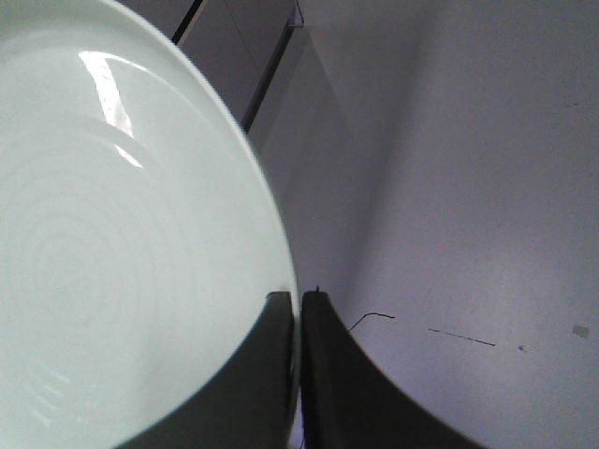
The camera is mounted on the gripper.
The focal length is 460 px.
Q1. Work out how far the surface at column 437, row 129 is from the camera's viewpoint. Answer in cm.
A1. 143.8 centimeters.

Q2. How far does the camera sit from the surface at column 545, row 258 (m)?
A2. 1.115 meters.

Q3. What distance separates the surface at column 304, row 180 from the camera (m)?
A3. 1.487 meters.

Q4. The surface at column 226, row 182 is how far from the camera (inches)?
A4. 4.7 inches.

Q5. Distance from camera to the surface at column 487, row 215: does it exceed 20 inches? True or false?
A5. True.

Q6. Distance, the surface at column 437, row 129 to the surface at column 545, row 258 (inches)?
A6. 20.2 inches.

